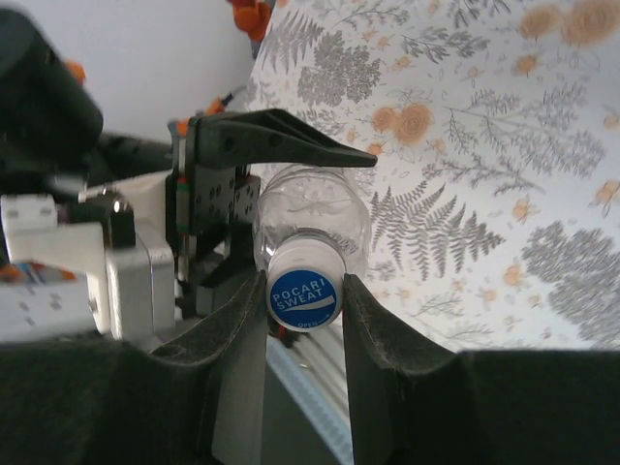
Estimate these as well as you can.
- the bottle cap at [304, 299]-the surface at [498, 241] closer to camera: the bottle cap at [304, 299]
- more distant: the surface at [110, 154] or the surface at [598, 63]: the surface at [598, 63]
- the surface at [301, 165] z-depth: 0.225 meters
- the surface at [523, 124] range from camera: 0.340 meters
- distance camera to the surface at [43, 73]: 0.176 meters
